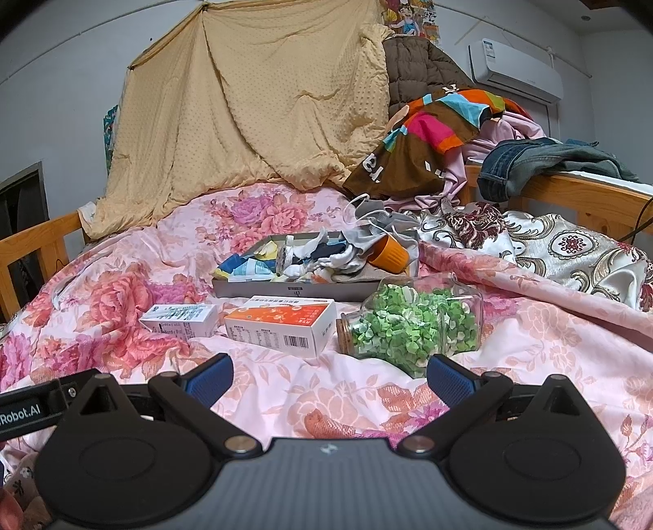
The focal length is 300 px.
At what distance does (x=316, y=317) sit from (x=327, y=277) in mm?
95

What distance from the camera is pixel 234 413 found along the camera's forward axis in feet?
0.80

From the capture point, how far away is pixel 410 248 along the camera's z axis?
0.42 meters

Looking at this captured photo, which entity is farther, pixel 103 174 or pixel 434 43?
pixel 434 43

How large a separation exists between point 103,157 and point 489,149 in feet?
5.17

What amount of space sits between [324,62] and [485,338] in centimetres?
124.2

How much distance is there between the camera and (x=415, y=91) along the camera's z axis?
823 millimetres

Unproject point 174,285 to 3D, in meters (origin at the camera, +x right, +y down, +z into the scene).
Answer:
(-0.292, 0.004, 0.516)

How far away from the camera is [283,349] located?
34.3cm

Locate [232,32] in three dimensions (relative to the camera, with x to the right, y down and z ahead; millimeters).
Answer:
(-442, -1133, 966)

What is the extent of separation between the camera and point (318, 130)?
41.08 inches

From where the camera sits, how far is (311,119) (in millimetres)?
1054

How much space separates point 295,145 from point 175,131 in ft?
1.59

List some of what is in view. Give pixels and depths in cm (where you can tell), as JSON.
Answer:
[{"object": "orange cup", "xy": [390, 254], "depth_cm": 39.8}, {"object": "shallow grey tray", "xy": [261, 290]}, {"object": "orange box", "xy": [281, 324], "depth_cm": 33.2}, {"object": "pink floral quilt", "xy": [134, 261], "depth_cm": 48.4}, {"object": "white cord", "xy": [367, 212]}, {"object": "white box", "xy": [179, 319], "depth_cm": 36.3}]

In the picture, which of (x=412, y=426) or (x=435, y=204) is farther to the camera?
(x=435, y=204)

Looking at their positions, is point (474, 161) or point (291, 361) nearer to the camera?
point (291, 361)

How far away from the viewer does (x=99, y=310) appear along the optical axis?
327 mm

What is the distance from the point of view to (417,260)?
17.15 inches
